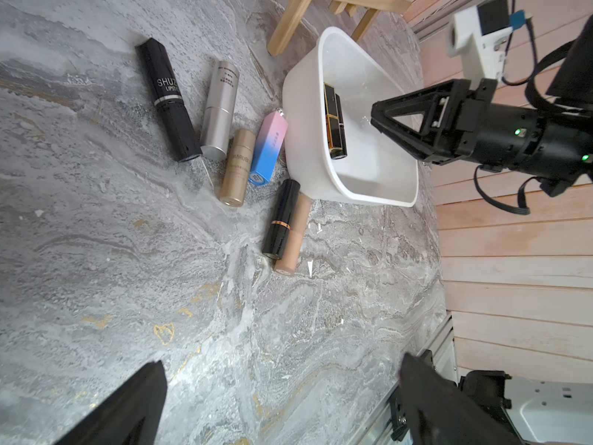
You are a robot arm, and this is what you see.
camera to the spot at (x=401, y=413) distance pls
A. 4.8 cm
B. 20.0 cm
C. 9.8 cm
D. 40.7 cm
D. 40.7 cm
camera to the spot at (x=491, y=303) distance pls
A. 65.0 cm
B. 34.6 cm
A. 65.0 cm
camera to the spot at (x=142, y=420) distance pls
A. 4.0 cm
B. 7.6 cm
B. 7.6 cm
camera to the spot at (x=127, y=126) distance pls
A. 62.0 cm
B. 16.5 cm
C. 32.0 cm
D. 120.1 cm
B. 16.5 cm
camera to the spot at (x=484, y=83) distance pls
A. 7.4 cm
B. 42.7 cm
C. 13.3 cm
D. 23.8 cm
D. 23.8 cm
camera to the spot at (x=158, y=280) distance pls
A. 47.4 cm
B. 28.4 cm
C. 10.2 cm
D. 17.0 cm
D. 17.0 cm
